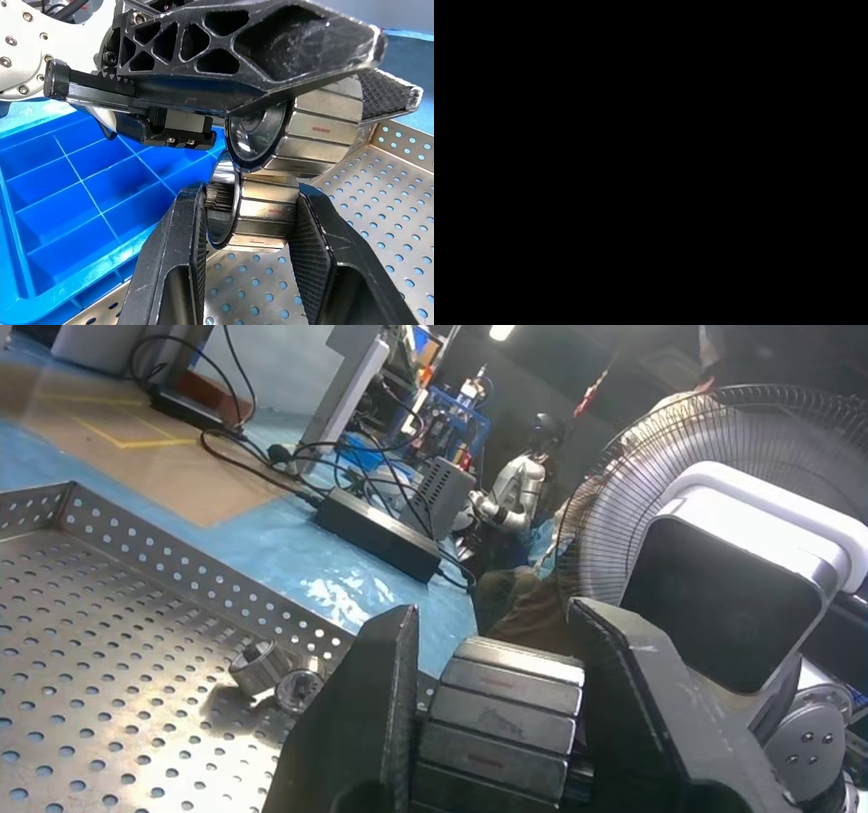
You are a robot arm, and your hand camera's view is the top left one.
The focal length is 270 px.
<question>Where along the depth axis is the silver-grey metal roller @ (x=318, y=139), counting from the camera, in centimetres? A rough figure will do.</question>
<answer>6 cm</answer>
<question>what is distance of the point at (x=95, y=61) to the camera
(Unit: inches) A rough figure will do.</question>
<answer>5 in</answer>
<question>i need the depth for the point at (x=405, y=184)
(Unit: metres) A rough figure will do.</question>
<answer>0.27 m</answer>
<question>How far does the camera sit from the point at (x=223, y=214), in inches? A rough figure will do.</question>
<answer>4 in</answer>
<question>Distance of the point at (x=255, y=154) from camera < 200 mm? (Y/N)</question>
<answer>Y</answer>
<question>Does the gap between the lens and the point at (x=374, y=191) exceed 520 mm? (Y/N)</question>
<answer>N</answer>
